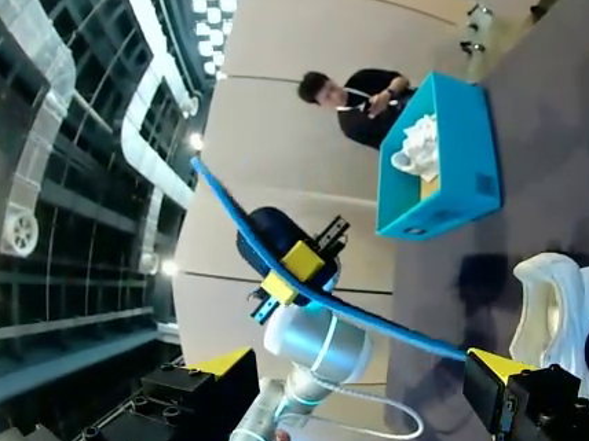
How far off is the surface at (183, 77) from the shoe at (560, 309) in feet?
20.4 feet

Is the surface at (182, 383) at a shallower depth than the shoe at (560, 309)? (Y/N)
Y

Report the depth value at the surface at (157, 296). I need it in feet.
18.8 feet

